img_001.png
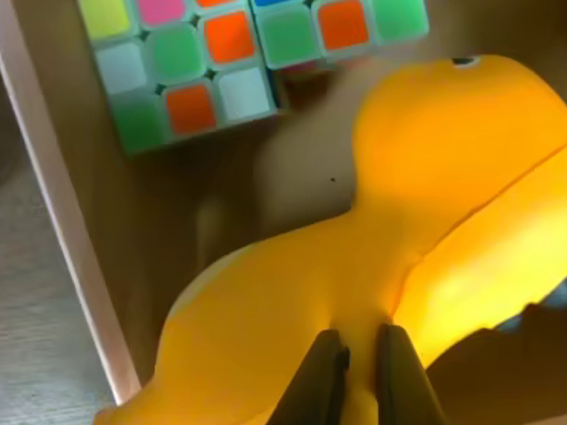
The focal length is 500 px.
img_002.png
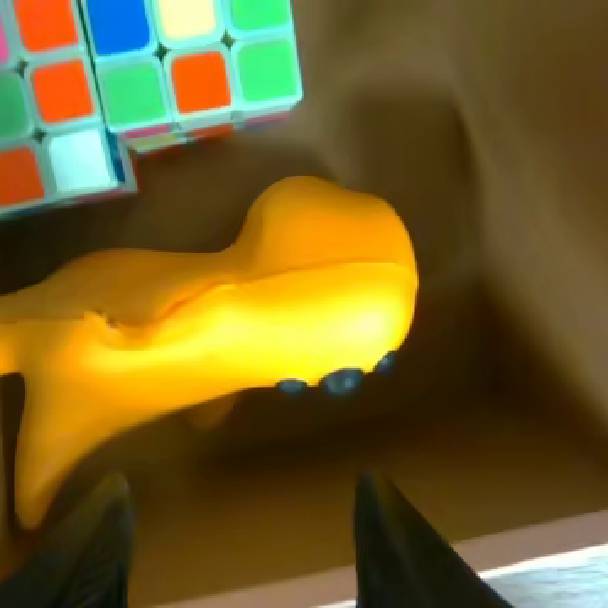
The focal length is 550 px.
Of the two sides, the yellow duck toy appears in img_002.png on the left.
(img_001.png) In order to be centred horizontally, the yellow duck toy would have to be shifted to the left.
